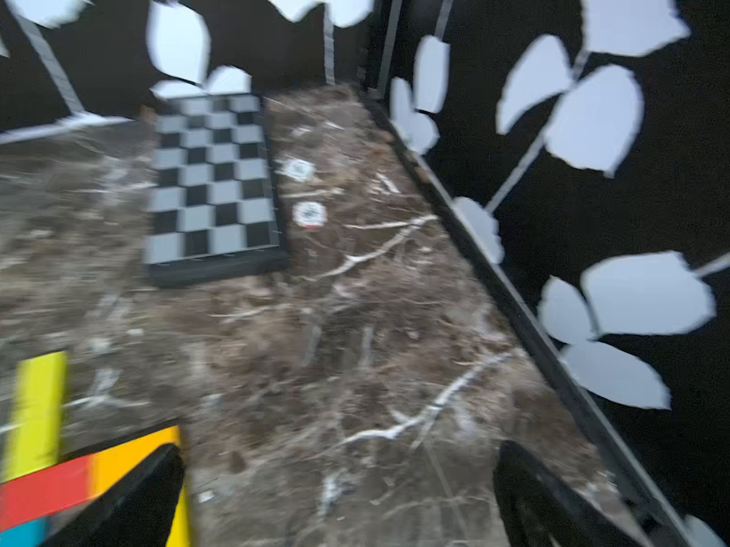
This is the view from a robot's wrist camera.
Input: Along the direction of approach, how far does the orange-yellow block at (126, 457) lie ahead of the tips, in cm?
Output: 9.1
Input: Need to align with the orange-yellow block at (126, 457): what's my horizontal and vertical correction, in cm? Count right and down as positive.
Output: [-16.1, 13.3]
